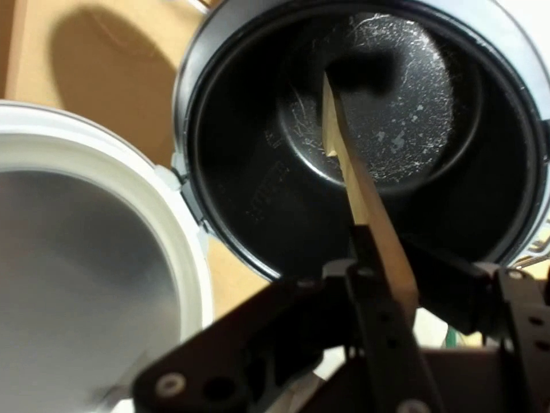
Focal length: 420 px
**Question:** Depth reading at the wooden spoon at (374, 213)? Roughly is fine.
**Answer:** ~166 mm

**Question:** What's the distance from my viewpoint to the spot at (545, 16)? Roughly is fine.
**Answer:** ~371 mm

**Question:** What distance separates the spot at (56, 367) from the camera? Roughly is fine.
**Answer:** ~251 mm

**Question:** Report the depth value at the spot at (138, 182). Roughly is fine.
**Answer:** ~303 mm

**Question:** Give the 3D distance separating the spot at (282, 242) and the wooden spoon at (374, 213). Roughly is fine.
**Answer:** ~218 mm

**Question:** farther from camera: the spot at (224, 223) or the spot at (537, 262)?
**Answer:** the spot at (537, 262)

**Question:** Straight-line distance, the spot at (274, 17) to the spot at (224, 223)? Roughly is fine.
**Answer:** ~164 mm

